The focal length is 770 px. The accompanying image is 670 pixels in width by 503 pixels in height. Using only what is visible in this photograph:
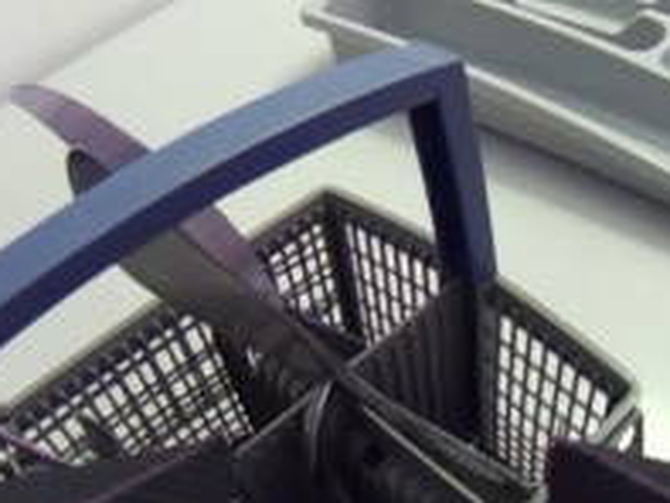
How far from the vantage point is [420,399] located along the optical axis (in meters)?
0.269

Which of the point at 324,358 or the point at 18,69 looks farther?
the point at 18,69

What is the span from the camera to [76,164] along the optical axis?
167 millimetres

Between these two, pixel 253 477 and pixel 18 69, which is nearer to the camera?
pixel 253 477

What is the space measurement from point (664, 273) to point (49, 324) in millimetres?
357

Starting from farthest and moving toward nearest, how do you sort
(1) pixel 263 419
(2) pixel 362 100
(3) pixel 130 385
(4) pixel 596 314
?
1. (4) pixel 596 314
2. (1) pixel 263 419
3. (3) pixel 130 385
4. (2) pixel 362 100

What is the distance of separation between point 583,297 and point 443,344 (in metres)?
0.161

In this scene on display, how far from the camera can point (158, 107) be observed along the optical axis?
597 mm

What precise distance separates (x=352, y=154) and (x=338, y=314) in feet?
0.649

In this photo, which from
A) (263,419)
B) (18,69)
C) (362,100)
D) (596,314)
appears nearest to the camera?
(362,100)

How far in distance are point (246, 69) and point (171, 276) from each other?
1.484 feet

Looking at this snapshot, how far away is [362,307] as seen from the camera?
327 mm

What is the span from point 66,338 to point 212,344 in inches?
6.92

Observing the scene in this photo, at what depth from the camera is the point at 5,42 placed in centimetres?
65.0

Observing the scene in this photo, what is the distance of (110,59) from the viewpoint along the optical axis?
67.5 centimetres

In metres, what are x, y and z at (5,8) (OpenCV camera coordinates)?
(-0.303, -0.220, 0.635)

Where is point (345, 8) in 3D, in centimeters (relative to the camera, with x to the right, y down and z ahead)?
(0.6, -18.9, 57.9)

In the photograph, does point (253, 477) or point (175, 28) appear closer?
point (253, 477)

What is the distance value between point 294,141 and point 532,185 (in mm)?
321

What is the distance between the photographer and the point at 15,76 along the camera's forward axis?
2.206 ft

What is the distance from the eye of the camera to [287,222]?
29.3 centimetres

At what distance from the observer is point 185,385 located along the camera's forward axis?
0.297m

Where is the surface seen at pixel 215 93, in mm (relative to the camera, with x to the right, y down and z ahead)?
(-95, -125, 598)
